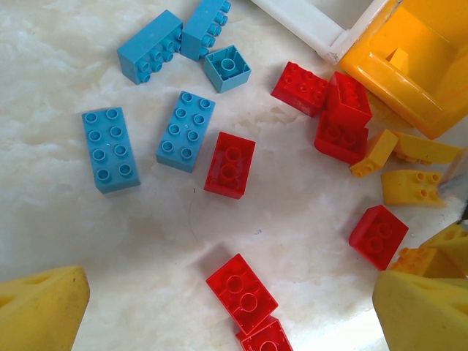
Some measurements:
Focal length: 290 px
In pixel coordinates where y counts downward from the top row, which of the red lego located at <376, 238> or the yellow lego located at <381, 145> has the larger y value?
(A) the yellow lego (B) the red lego

(B)

To hide the red lego located at <376, 238>, which half of the photo should you cover, the right or left?
(A) left (B) right

(B)

Relative to the red lego located at <376, 238>, is steering to the right a move toward or away from it?
(A) toward (B) away from

(A)

